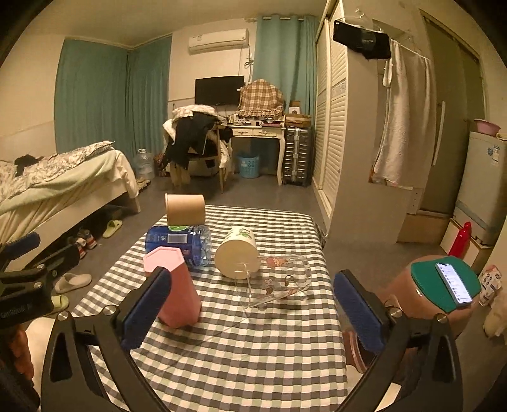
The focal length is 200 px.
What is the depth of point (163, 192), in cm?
211.9
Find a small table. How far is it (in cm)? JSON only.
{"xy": [253, 364], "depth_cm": 17.1}
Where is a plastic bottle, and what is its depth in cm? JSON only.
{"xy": [179, 242], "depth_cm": 29.8}
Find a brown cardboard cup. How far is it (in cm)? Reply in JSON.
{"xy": [185, 209], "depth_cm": 40.5}
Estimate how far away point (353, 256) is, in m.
1.142
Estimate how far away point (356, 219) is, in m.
1.236
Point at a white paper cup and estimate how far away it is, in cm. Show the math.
Position in the image: (238, 257)
Edges: (213, 258), (257, 249)
Apparent size = √((257 - 213)² + (258 - 249)²) = 45 px
Real size ≈ 6.9 cm
Depth = focal length × real size / apparent size = 200 × 6.9 / 45 = 30.7 cm
